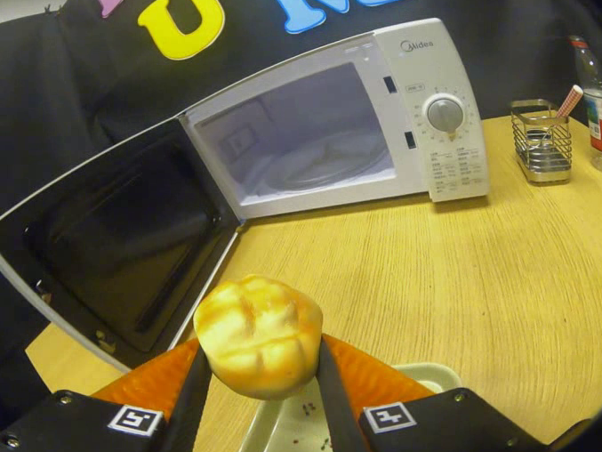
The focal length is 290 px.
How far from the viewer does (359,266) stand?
0.308 metres

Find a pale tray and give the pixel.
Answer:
[292,450]

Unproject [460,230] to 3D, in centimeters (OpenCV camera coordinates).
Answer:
(18.1, 0.5, 29.6)

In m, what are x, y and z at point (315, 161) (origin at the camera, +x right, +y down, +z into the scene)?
(0.027, -0.132, 0.510)

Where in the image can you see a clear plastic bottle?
[599, 112]

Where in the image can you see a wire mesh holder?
(541, 141)

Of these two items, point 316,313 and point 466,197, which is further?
point 466,197

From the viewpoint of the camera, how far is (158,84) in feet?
2.347

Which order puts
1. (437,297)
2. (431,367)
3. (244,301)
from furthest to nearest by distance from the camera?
1. (437,297)
2. (431,367)
3. (244,301)

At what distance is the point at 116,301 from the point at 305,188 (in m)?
0.316

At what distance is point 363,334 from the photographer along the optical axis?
0.754ft

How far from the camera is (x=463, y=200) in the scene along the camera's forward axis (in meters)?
0.336

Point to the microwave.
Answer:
[345, 125]

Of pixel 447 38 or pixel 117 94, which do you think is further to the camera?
pixel 117 94

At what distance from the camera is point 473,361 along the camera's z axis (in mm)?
167

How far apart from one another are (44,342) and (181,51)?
90.6 centimetres

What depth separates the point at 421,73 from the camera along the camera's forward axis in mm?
230

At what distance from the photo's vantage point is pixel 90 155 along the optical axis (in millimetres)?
848

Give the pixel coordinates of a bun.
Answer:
(259,334)

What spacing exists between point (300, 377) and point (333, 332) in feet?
0.461

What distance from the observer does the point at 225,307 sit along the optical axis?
0.123 meters

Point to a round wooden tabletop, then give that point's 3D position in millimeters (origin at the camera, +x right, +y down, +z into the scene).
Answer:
[487,268], at (181, 45, 236)

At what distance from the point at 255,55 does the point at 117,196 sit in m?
0.563
